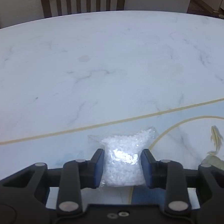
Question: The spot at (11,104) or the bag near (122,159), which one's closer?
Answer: bag near (122,159)

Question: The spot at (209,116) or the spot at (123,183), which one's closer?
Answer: spot at (123,183)

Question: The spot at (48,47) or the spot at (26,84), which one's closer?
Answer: spot at (26,84)

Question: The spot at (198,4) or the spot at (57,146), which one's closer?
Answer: spot at (57,146)

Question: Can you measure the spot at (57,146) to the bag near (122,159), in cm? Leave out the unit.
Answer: 9.1

